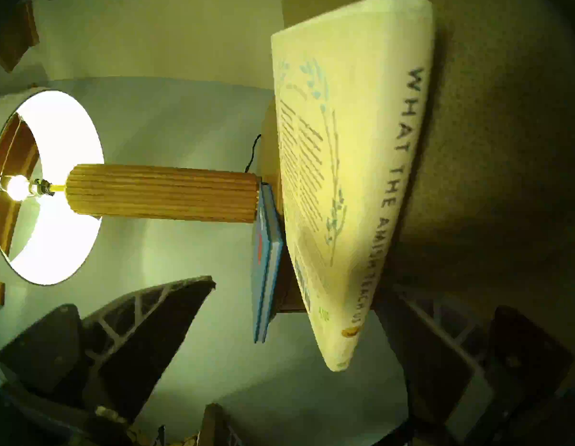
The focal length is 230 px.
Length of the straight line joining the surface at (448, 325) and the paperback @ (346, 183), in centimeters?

roughly 5.5cm

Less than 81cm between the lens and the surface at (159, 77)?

no

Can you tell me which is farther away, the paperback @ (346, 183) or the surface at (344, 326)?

the surface at (344, 326)

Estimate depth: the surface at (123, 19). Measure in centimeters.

roughly 74.0cm

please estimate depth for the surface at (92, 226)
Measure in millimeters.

roughly 634mm

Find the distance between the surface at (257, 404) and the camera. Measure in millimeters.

roughly 694mm

